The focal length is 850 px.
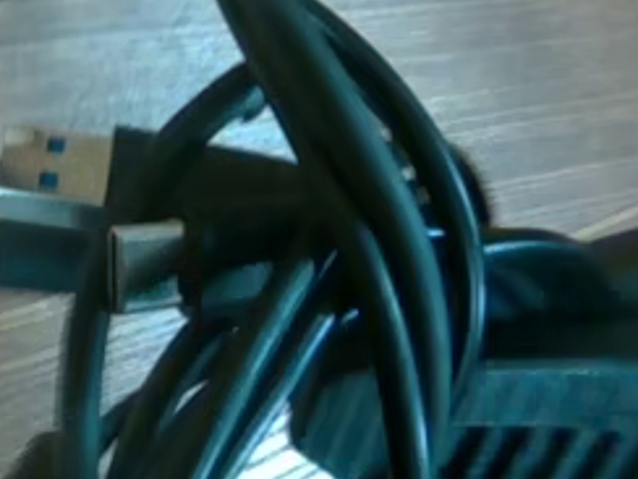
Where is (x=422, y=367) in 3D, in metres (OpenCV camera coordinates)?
(0.010, 0.014, 0.096)

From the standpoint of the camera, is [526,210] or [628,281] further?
[526,210]

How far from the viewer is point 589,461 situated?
11.9cm

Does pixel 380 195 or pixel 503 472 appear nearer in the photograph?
pixel 380 195

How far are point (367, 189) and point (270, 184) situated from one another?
1.9 cm

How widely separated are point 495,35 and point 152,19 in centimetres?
14.6

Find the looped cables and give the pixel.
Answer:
(325,231)

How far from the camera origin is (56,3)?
20.3 cm

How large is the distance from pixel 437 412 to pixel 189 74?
0.158 meters

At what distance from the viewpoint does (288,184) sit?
10.3 centimetres

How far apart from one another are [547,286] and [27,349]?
0.134m

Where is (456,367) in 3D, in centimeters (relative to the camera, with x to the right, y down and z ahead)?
(1.5, 1.4, 10.4)

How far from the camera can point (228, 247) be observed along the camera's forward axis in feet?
0.320

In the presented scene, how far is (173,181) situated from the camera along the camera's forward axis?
0.100 meters

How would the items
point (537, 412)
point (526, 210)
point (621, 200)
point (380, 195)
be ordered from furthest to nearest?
point (621, 200) → point (526, 210) → point (537, 412) → point (380, 195)

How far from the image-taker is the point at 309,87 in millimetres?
85

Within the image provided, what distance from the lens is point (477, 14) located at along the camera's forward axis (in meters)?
0.314

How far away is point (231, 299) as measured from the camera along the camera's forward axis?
0.097 m
